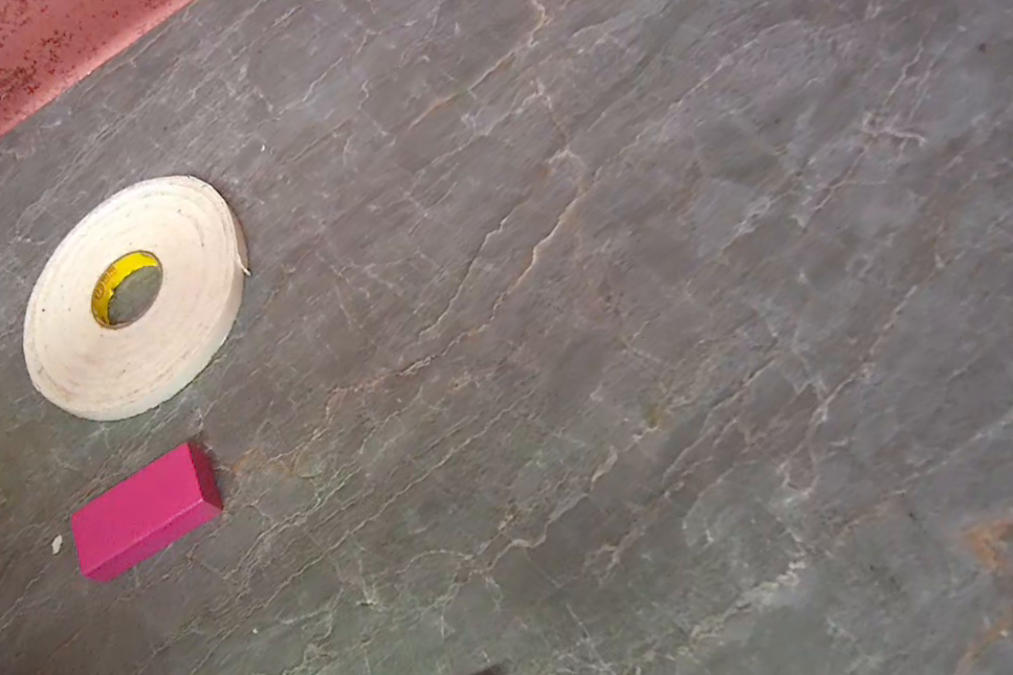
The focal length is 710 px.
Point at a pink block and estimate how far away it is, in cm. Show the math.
Location: (160, 505)
Opposite edges: (79, 554), (211, 472)
Apparent span = sqrt((211 - 79)^2 + (554 - 472)^2) = 155 px
Actual span ≈ 6.4 cm
Depth = focal length * actual span / apparent span = 710 * 6.4 / 155 = 29.3 cm
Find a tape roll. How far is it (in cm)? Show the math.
Location: (111, 370)
Opposite edges: (43, 393), (229, 207)
Apparent span = sqrt((229 - 43)^2 + (393 - 207)^2) = 263 px
Actual span ≈ 12.2 cm
Depth = focal length * actual span / apparent span = 710 * 12.2 / 263 = 32.9 cm
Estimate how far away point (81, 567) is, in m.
0.31
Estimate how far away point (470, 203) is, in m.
0.31
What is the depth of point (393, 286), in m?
0.31
